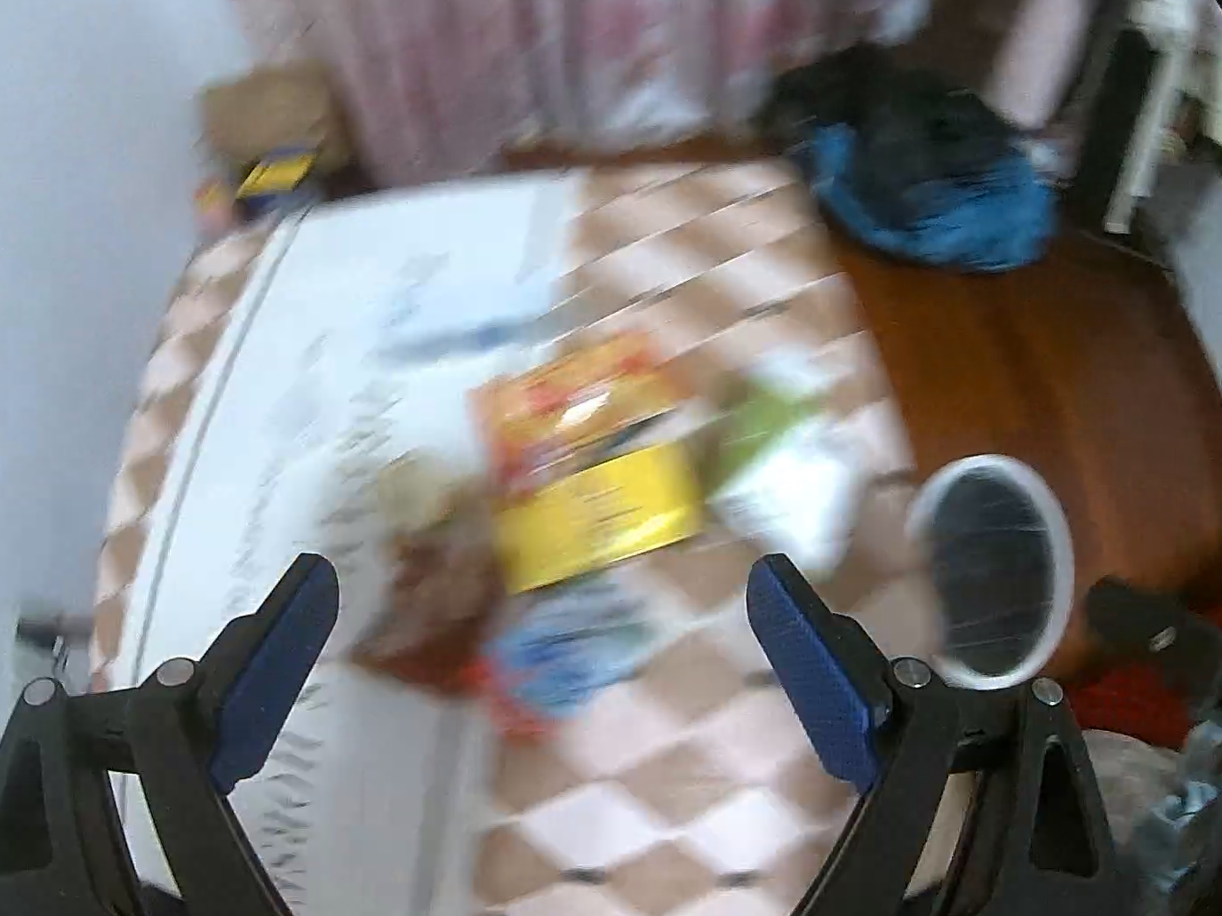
<question>Check the length of the yellow packet. In cm, please. Tell me briefly.</question>
<answer>Tip to tip, the yellow packet measures about 11.3 centimetres.</answer>
<question>What does the yellow packet measure across? In cm, please. Tell me briefly.</question>
<answer>Measured across, the yellow packet comes to 5.1 centimetres.</answer>
<question>What's the depth to the brown paper bag? In cm, please. Answer in a sentence.</question>
<answer>Along the camera's viewing axis, the brown paper bag is 85.5 centimetres out.</answer>
<question>hey which is further back, the white-rimmed bin or the blue wrapper near (571, 647)
Answer in a sentence.</question>
<answer>Looking at the white-rimmed bin and the blue wrapper near (571, 647), the one further back is the white-rimmed bin.</answer>
<question>Which has the larger distance to the camera, the checkered table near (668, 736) or the orange wrapper near (579, 398)? Answer in a sentence.</question>
<answer>Of the checkered table and the orange wrapper near (579, 398), the more remote from the camera is the orange wrapper.</answer>
